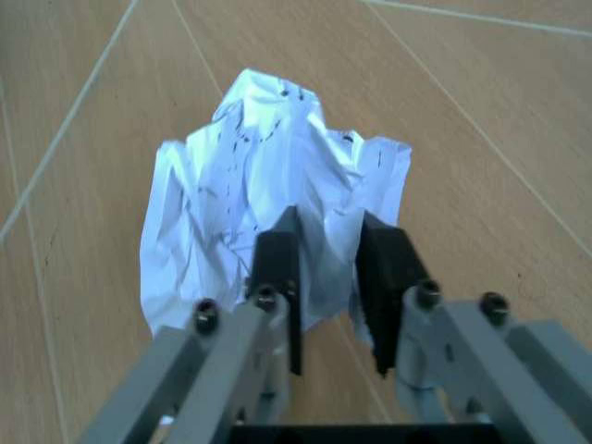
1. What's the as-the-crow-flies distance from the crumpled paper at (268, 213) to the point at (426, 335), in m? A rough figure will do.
0.07 m
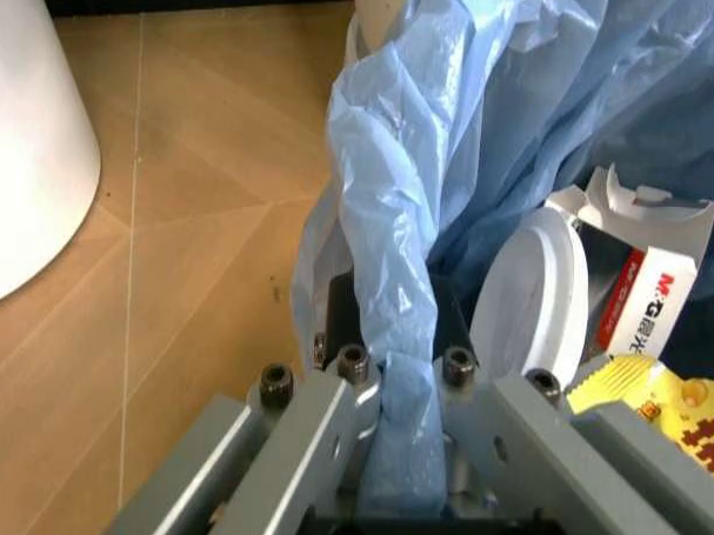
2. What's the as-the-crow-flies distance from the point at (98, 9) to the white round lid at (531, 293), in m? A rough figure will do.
0.91 m
